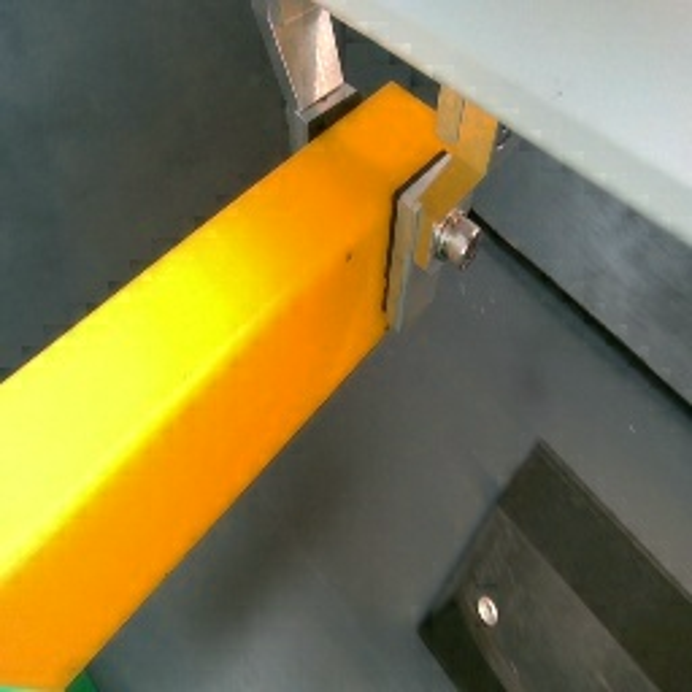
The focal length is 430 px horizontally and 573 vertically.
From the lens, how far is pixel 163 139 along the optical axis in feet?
0.907

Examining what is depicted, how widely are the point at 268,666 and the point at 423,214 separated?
0.651 feet

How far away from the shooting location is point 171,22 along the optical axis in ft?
0.890

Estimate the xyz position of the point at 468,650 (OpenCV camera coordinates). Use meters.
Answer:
(0.071, 0.122, 0.227)

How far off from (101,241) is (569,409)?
328 mm

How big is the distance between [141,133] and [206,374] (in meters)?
0.224

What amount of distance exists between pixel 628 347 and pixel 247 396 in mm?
319

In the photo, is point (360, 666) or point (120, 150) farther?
point (120, 150)

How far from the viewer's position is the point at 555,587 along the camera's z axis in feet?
0.800

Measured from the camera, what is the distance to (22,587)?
0.084m

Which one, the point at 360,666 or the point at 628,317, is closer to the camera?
the point at 360,666

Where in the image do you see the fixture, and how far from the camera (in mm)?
(563, 585), 245 mm

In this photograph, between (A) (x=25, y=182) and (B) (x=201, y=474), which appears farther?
(A) (x=25, y=182)

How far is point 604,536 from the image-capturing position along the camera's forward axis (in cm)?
23.4

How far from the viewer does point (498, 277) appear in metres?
0.350

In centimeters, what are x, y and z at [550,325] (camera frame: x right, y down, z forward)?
(16.8, -1.4, 33.3)

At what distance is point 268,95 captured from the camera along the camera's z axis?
313mm

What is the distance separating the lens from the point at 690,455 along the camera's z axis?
0.962 ft
